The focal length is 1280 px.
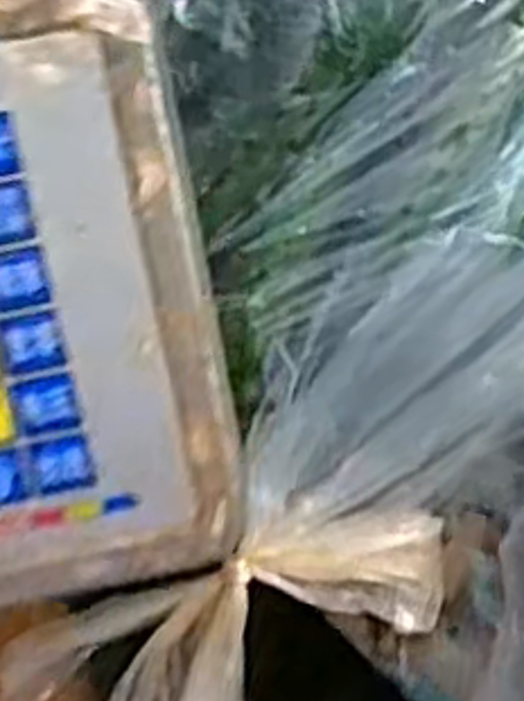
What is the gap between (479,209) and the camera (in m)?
0.429

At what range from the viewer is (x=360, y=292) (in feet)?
1.355

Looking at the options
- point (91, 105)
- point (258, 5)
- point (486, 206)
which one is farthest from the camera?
point (486, 206)

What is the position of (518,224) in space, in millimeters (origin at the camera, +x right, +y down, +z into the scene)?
(88, -43, 435)

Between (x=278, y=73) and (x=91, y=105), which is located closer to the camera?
(x=91, y=105)

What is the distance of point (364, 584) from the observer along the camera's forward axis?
48.9 cm

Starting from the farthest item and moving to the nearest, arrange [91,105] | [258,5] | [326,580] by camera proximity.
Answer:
[326,580], [258,5], [91,105]

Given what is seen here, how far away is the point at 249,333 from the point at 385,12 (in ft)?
0.369

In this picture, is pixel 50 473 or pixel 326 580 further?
pixel 326 580

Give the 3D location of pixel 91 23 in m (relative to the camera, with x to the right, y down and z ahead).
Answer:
(-0.039, -0.075, 0.291)

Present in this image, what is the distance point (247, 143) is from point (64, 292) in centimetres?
9.5

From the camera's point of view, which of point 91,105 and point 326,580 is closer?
point 91,105

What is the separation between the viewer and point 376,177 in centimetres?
41.4

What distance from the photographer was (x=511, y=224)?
0.433m

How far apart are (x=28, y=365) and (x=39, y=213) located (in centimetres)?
3.7

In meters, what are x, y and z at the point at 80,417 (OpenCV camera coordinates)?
(-0.044, 0.016, 0.321)

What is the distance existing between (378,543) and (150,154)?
228mm

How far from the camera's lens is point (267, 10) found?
37.4cm

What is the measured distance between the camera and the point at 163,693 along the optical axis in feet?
1.664

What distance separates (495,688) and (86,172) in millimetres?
227

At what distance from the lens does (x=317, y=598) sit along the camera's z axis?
48.7 centimetres

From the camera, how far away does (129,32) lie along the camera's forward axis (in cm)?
29.2

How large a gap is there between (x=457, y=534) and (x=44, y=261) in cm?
26.0
